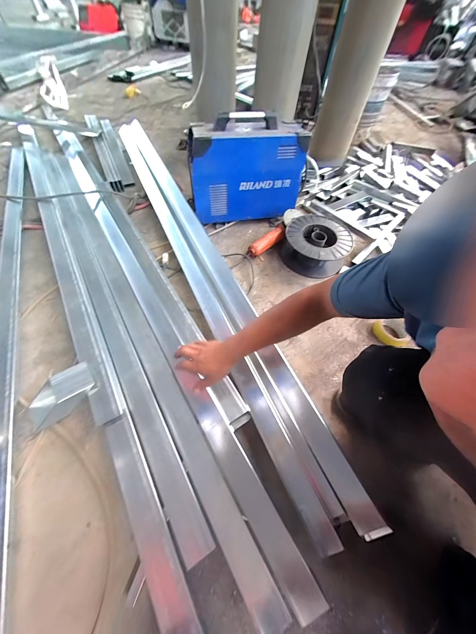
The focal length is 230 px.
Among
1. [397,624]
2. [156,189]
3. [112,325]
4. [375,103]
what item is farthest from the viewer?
[375,103]

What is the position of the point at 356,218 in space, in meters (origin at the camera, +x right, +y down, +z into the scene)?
(0.593, -0.493, 1.127)

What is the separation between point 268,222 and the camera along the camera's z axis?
1095mm

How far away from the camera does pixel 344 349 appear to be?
747 millimetres

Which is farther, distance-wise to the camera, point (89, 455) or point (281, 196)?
point (281, 196)

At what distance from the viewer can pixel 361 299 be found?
0.35 m

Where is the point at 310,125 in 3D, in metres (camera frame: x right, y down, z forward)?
(0.590, -1.563, 1.843)

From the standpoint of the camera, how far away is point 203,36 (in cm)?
106.5

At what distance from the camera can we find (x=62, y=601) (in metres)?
0.43

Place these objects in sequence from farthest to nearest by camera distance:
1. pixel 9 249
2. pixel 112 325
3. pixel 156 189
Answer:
pixel 156 189 → pixel 9 249 → pixel 112 325

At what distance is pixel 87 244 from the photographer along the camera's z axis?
91.9cm

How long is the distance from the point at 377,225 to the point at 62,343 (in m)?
1.41

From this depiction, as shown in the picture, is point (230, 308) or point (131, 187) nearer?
point (230, 308)

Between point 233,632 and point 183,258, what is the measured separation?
0.95 metres

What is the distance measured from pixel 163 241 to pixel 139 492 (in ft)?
2.82

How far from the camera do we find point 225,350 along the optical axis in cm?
49.9

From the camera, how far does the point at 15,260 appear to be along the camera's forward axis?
864mm

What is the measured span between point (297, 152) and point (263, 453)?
3.513 ft

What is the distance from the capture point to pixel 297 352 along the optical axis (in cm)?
72.9

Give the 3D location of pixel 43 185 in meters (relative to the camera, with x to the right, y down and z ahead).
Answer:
(-0.997, -0.675, 1.156)

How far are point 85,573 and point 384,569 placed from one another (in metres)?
0.58

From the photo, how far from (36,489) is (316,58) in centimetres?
244.5

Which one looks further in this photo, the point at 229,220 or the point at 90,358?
the point at 229,220
